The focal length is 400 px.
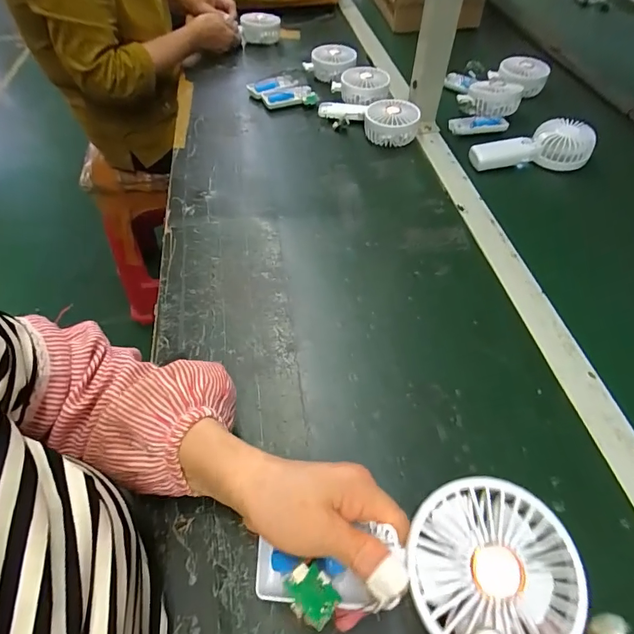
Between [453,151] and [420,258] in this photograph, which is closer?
[420,258]

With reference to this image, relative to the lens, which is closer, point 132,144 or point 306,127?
point 306,127

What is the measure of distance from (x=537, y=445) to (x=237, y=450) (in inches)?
10.46

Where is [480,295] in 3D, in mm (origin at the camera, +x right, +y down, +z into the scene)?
(190, -25, 467)

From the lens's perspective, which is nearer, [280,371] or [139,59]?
[280,371]

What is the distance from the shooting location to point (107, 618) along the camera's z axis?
0.199 m

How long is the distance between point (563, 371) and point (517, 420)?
3.21 inches

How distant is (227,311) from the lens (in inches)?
17.81

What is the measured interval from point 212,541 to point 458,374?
0.870 feet

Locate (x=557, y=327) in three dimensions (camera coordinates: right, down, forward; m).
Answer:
(0.260, 0.011, 0.434)

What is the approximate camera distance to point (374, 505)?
0.769 feet

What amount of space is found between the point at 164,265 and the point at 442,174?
1.421ft

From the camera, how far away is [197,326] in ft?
1.442

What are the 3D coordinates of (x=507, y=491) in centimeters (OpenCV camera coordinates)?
(10.6, 9.7, 22.4)

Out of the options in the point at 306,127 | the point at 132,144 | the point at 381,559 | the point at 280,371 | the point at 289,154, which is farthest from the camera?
the point at 132,144

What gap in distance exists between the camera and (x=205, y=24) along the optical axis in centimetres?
83.4

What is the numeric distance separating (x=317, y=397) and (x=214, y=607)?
0.179 metres

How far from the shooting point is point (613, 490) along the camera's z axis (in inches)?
13.08

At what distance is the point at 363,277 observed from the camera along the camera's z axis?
1.578 feet

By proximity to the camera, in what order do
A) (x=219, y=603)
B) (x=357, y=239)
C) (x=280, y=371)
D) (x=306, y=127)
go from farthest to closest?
(x=306, y=127) → (x=357, y=239) → (x=280, y=371) → (x=219, y=603)

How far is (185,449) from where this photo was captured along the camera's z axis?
264 mm

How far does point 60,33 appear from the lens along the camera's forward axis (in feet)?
2.229

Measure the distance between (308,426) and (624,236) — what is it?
56.9cm
